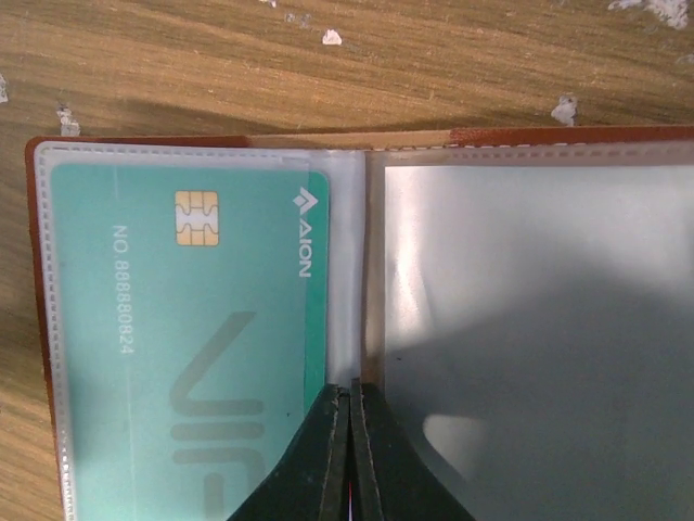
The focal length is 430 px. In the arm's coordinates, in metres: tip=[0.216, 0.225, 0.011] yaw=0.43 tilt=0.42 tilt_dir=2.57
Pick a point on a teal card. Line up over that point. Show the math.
Teal card: pixel (193, 268)
Going straight down, the gripper lands at: (350, 408)
Error right in the picture ≈ -0.029 m
Error up in the picture ≈ 0.033 m
Picture right, in the arm's axes = (cos(yaw), sin(yaw)) = (cos(0.43), sin(0.43)) = (0.909, 0.417)
Picture up, in the arm's axes = (-sin(yaw), cos(yaw)) = (-0.417, 0.909)
Move = error right · picture right + error up · picture up = -0.029 · (0.909, 0.417) + 0.033 · (-0.417, 0.909) = (-0.040, 0.018) m
Target = tip + move = (0.216, 0.225) + (-0.040, 0.018) = (0.176, 0.243) m
Length of the move = √((-0.040)² + 0.018²) = 0.044 m
Lined up to begin with (within 0.02 m)? 0.044 ≥ 0.02, so no
